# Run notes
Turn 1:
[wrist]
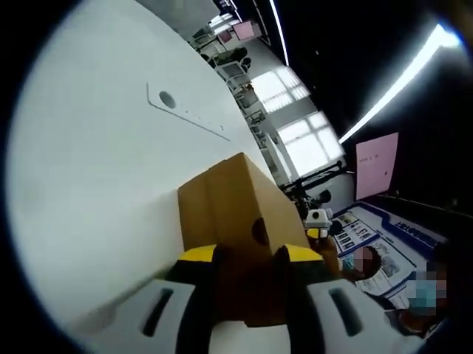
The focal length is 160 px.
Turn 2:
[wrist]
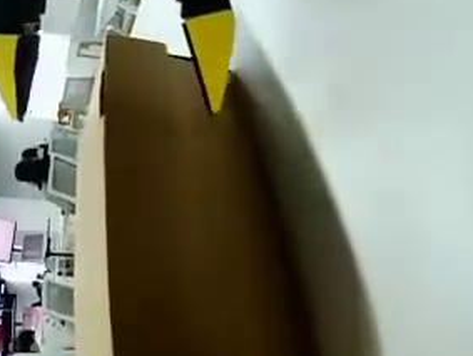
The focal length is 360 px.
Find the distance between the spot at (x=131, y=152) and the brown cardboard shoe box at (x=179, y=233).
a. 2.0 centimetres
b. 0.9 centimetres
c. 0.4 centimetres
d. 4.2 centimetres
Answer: d. 4.2 centimetres
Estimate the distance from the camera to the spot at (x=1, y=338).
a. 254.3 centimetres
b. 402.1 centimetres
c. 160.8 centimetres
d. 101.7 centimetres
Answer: a. 254.3 centimetres
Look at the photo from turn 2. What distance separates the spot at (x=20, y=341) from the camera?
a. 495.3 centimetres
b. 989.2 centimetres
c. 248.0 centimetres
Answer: c. 248.0 centimetres
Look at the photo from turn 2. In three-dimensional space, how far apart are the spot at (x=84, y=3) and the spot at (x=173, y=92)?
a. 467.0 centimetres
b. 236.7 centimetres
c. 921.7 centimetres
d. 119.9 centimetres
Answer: a. 467.0 centimetres
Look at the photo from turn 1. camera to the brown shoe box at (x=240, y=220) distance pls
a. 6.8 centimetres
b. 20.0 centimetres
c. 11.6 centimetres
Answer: c. 11.6 centimetres
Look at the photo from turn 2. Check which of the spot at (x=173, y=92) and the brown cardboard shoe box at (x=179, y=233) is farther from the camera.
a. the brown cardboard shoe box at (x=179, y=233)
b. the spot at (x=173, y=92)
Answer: b. the spot at (x=173, y=92)
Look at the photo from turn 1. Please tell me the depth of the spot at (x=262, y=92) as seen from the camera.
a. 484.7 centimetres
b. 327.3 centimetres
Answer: a. 484.7 centimetres
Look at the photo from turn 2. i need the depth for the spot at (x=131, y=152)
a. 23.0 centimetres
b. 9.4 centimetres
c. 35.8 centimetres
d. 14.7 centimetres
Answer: d. 14.7 centimetres
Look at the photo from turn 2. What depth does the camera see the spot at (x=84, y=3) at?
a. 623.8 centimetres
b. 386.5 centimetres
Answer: b. 386.5 centimetres
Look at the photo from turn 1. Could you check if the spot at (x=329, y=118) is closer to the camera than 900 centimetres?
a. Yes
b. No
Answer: a. Yes
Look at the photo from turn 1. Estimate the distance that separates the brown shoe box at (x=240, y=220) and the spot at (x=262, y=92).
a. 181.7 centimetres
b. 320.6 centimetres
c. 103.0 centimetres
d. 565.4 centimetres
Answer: d. 565.4 centimetres
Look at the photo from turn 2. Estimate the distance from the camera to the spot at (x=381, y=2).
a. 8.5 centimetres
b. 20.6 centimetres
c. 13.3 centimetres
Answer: c. 13.3 centimetres
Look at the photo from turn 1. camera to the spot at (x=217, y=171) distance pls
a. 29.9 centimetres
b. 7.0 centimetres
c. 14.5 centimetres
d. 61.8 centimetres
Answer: c. 14.5 centimetres
